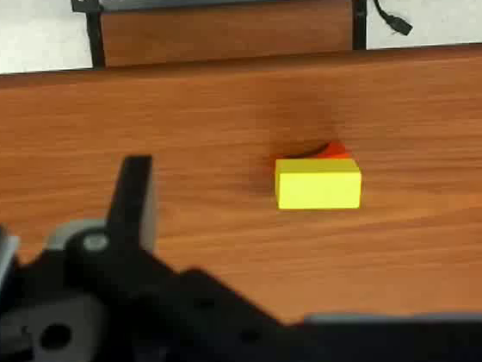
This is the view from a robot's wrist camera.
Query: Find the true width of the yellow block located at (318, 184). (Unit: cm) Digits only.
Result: 3.8
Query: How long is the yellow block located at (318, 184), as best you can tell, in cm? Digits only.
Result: 6.3
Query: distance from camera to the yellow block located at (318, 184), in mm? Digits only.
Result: 471
